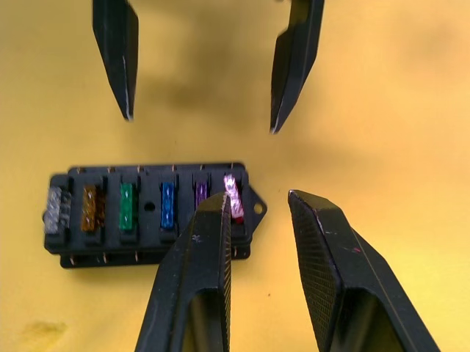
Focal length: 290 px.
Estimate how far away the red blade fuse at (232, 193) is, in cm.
13.9
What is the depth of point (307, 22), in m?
0.124
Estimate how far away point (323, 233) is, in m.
0.069
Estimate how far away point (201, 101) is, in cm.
17.3
